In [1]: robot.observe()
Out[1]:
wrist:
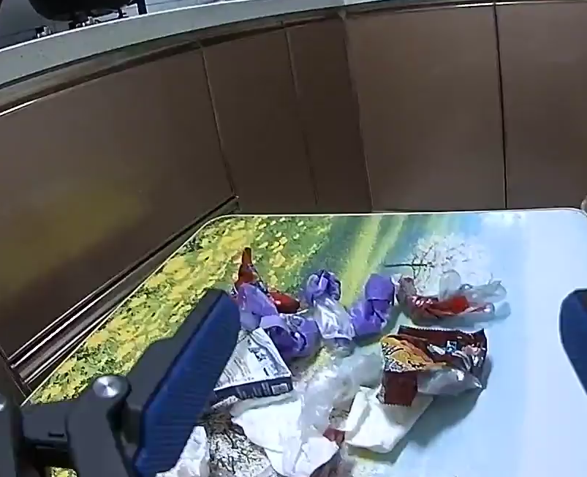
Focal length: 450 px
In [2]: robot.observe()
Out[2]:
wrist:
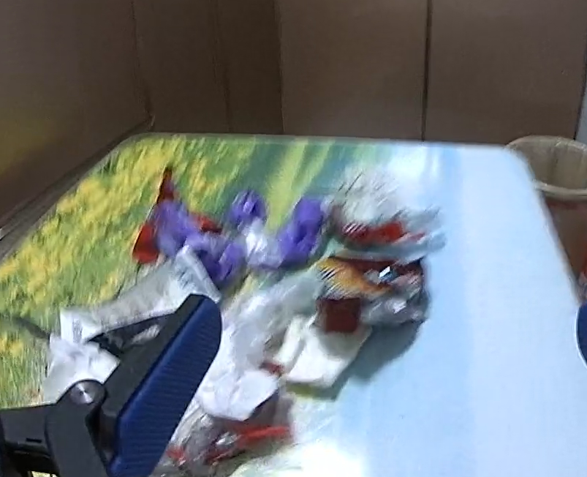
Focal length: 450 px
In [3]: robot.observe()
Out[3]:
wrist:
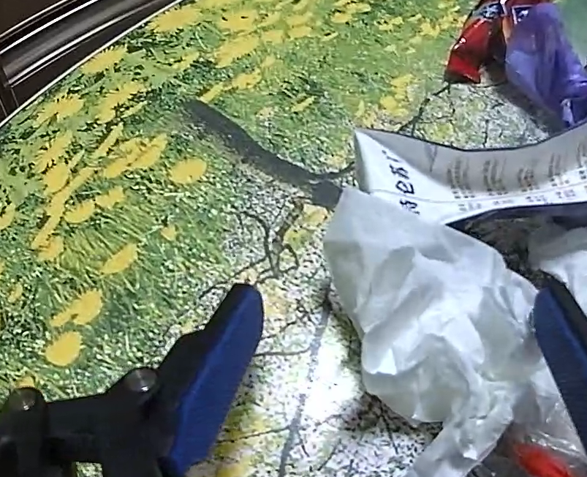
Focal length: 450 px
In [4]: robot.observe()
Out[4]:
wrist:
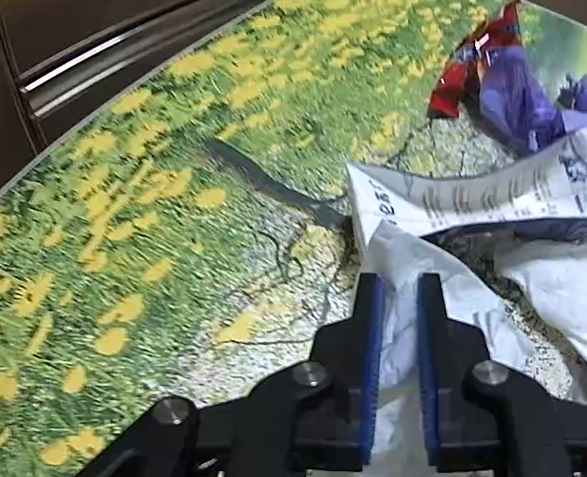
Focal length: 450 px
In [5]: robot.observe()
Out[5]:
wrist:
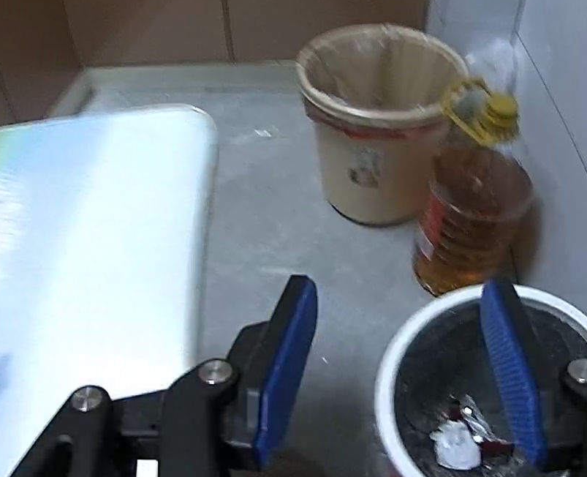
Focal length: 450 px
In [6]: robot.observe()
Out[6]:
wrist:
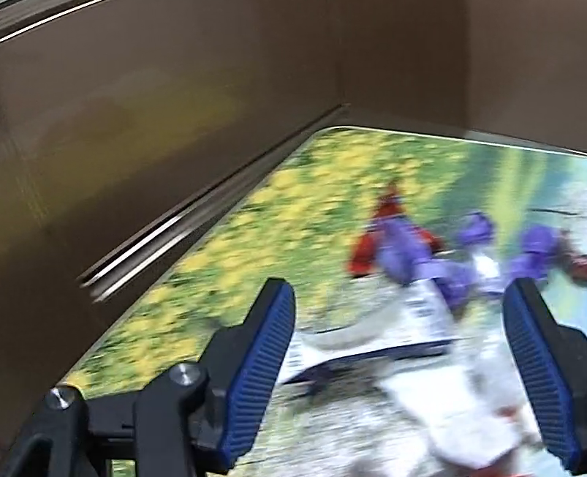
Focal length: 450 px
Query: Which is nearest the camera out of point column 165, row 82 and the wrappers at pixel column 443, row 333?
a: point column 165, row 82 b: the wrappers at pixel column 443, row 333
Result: b
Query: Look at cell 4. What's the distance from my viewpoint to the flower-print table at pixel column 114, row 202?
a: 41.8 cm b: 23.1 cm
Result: b
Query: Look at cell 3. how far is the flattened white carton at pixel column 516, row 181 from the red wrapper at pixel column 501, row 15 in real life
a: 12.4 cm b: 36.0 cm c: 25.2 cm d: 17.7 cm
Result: a
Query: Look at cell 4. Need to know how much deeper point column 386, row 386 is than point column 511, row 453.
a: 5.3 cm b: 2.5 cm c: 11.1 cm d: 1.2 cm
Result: a
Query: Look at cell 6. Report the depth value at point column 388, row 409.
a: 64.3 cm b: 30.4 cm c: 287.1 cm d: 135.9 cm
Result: b
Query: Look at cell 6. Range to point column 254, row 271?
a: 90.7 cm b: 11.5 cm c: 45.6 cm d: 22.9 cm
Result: c
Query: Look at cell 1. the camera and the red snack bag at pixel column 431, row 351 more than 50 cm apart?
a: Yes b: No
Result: b
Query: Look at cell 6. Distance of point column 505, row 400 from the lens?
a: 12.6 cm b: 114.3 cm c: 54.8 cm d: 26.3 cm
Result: d
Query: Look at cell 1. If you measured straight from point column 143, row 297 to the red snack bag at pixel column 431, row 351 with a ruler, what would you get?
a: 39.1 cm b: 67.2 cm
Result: a
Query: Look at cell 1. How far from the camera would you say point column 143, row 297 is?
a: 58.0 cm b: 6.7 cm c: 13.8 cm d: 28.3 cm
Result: a
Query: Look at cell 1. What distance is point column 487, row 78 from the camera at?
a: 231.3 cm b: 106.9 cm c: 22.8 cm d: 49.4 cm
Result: b
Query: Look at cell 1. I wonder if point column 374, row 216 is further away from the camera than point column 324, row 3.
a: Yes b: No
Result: b
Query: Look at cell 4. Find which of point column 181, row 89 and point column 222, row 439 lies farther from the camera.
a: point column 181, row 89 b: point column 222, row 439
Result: a
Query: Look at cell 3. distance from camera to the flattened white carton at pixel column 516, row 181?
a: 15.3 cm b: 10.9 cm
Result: a
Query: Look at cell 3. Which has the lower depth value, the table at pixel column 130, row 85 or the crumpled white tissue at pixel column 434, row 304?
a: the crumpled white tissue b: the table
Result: a
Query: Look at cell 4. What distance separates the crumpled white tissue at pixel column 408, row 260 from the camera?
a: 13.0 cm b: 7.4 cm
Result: a
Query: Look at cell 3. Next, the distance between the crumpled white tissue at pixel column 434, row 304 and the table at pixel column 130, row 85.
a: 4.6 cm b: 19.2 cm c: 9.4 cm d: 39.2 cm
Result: b
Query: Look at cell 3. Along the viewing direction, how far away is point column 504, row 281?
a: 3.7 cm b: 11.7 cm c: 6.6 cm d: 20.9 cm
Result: b
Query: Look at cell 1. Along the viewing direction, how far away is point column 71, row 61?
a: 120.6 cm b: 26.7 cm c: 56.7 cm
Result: c
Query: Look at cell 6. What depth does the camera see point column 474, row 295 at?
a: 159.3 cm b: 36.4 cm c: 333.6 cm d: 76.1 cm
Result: b
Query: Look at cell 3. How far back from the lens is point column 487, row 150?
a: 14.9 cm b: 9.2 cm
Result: a
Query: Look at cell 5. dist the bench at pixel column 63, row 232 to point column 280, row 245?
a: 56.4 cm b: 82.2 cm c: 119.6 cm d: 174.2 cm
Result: a
